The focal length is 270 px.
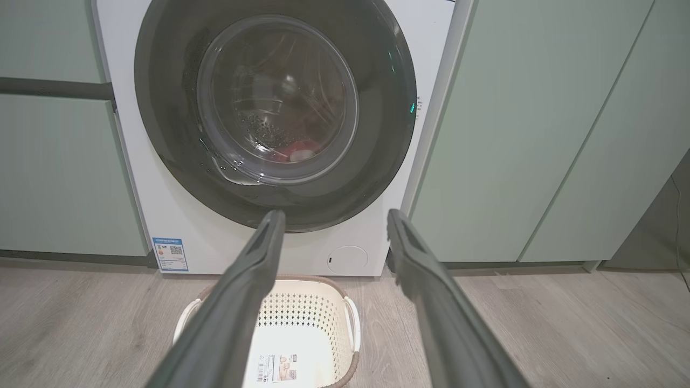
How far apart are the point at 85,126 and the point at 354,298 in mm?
730

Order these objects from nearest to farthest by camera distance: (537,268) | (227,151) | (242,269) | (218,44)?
(242,269)
(218,44)
(227,151)
(537,268)

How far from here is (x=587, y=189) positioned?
0.739m

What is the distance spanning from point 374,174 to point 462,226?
0.349 metres

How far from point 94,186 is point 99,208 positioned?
0.194ft

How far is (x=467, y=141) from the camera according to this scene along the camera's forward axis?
60.8cm

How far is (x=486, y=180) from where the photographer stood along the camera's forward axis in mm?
669

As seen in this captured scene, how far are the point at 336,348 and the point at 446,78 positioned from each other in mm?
606

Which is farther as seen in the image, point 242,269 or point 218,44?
point 218,44

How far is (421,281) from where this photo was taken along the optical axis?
0.232 ft

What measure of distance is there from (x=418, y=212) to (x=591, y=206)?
1.853 ft

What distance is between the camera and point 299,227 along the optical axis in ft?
1.889

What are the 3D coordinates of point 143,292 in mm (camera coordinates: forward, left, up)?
(684, 531, -284)

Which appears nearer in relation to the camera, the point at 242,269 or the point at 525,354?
the point at 242,269

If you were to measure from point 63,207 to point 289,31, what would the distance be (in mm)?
643

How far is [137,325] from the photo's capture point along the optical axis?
1.976ft

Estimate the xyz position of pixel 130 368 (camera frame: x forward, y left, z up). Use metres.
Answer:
(0.515, 0.436, -0.375)

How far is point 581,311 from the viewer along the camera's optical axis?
79.5cm

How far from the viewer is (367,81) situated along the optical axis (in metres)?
0.493

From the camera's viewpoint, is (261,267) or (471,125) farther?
(471,125)

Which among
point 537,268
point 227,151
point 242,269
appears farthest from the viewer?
point 537,268

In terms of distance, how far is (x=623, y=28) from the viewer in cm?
53.0

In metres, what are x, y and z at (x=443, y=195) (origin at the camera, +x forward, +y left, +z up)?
(0.674, -0.257, -0.025)
